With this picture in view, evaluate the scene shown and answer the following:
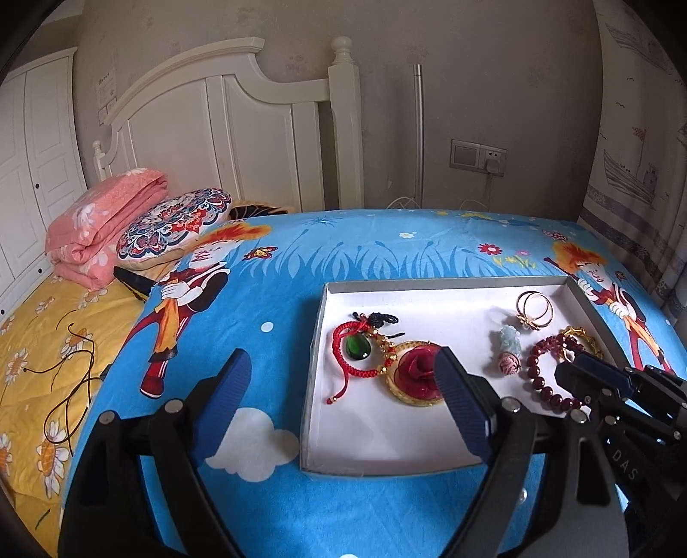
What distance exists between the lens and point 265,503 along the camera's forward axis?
0.122 metres

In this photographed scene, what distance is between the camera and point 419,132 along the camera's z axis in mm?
582

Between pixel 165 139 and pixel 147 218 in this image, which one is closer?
pixel 147 218

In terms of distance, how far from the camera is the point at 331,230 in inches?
15.39

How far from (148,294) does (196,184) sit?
1.955ft

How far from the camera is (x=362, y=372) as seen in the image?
0.188 meters

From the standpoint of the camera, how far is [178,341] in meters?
0.237

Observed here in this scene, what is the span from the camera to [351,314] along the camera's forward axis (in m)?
0.244

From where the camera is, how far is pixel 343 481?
135 millimetres

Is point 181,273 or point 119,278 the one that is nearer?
point 181,273

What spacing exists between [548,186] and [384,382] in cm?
83.8

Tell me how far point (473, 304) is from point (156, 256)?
64.1cm

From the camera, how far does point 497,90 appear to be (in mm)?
502

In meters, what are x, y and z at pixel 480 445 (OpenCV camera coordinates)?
(0.043, 0.051, 0.063)

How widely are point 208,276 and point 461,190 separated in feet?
2.374

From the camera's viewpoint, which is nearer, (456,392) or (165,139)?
(456,392)

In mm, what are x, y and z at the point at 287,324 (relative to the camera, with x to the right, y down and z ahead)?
(-53, 41, 253)

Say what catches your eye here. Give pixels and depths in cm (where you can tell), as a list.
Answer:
- gold ring (535, 309)
- thin brown cord (78, 390)
- patterned pillow (172, 223): 53.6 cm
- green stone (359, 348): 21.6 cm
- red rose pendant (414, 371): 18.0 cm
- folded pink quilt (103, 223)
